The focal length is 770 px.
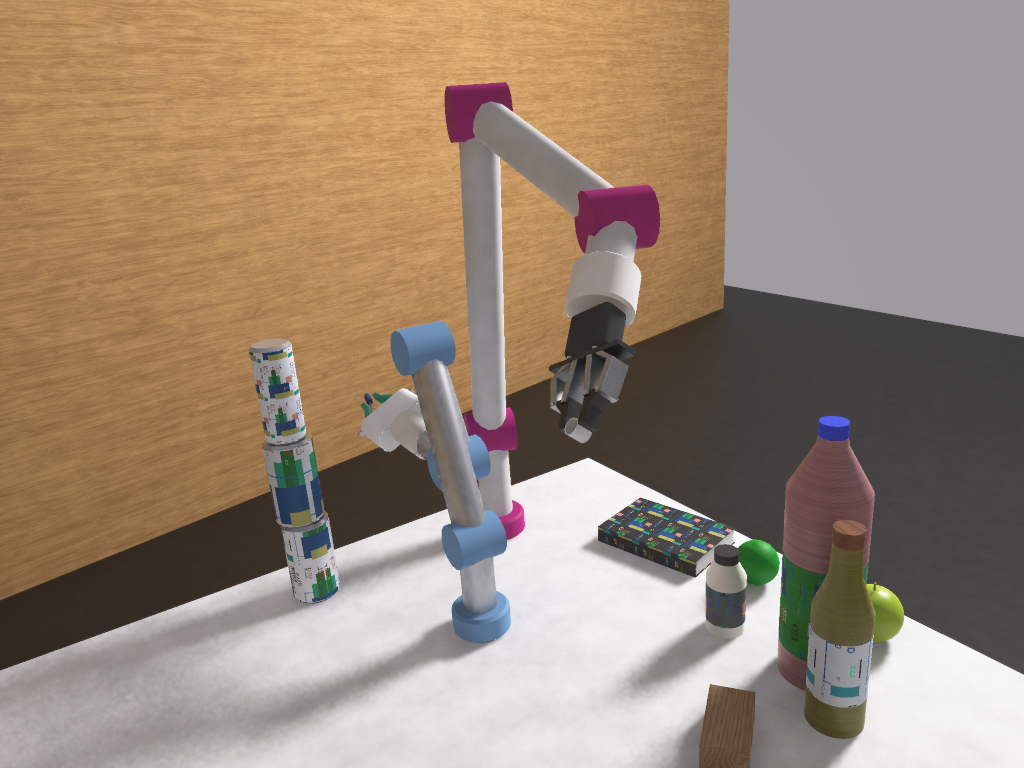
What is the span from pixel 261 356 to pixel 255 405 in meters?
2.543

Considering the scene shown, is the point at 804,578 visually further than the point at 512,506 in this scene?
No

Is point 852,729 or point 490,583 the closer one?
point 852,729

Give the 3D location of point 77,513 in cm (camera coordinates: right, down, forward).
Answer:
(-165.5, 49.3, 294.3)

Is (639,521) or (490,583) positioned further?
(639,521)

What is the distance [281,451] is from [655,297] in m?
4.601

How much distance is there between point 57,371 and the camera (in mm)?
2804

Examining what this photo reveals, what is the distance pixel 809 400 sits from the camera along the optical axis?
13.425 feet

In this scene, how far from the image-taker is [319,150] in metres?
3.372

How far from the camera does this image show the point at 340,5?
3.316m

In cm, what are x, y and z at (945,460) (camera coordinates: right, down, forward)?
(186.8, 33.0, 332.9)

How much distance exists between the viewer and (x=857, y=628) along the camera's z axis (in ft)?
2.481

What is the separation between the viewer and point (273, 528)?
3177mm

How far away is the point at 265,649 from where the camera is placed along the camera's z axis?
1006mm

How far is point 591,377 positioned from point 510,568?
52.4cm

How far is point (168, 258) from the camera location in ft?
9.862

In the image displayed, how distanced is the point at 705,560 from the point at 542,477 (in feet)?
1.296

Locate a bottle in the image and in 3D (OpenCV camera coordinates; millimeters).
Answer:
[725,593], at (260, 255, 942)
